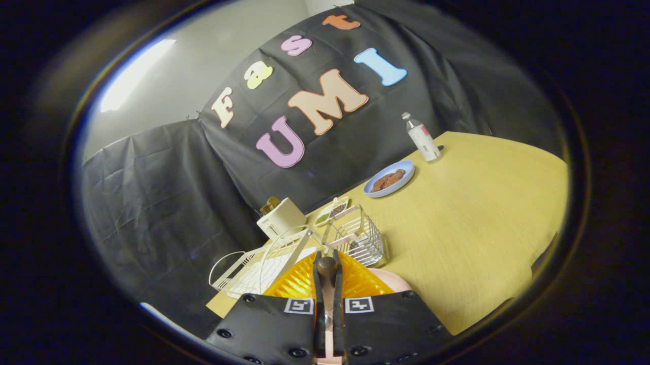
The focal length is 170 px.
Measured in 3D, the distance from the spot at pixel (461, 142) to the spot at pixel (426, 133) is 18.7 cm.
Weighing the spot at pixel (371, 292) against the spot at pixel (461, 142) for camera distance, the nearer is the spot at pixel (371, 292).
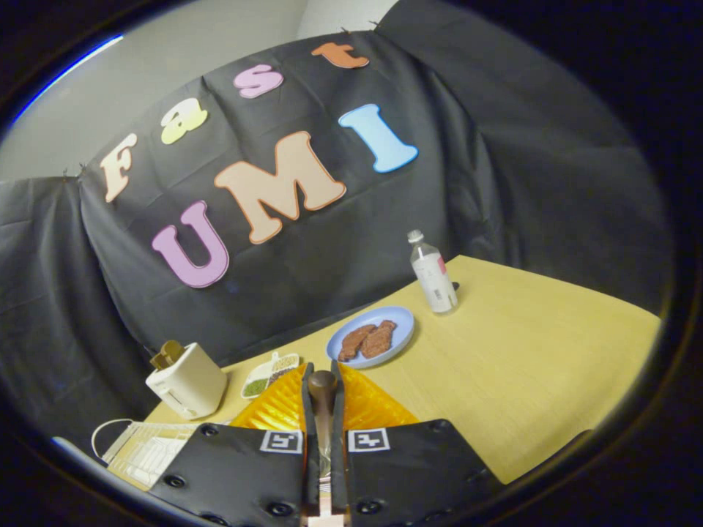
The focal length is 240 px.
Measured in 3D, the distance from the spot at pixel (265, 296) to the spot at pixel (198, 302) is 27.6 cm.
